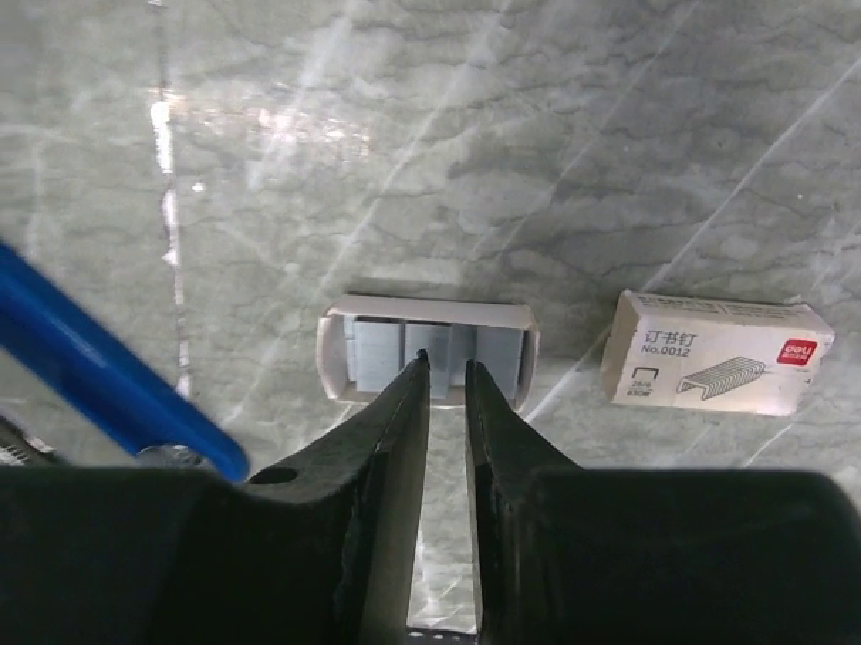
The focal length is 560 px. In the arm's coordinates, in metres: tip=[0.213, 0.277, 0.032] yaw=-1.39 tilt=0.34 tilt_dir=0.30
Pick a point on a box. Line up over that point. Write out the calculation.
Box: at (708, 354)
Spot straight below the gripper: (447, 348)
Error right in the picture ~ 0.071 m
Error up in the picture ~ 0.002 m
Picture right, in the arm's axes = (cos(yaw), sin(yaw)) = (cos(-1.39), sin(-1.39)) = (0.180, -0.984)
Picture up, in the arm's axes = (-sin(yaw), cos(yaw)) = (0.984, 0.180)
Move = error right * picture right + error up * picture up = 0.071 * (0.180, -0.984) + 0.002 * (0.984, 0.180) = (0.015, -0.070) m
New position = tip + move = (0.213, 0.277) + (0.015, -0.070) = (0.228, 0.207) m
Length of the move = sqrt(0.015**2 + (-0.070)**2) = 0.072 m
Lined up already (within 0.02 m)? 0.072 >= 0.02, so no
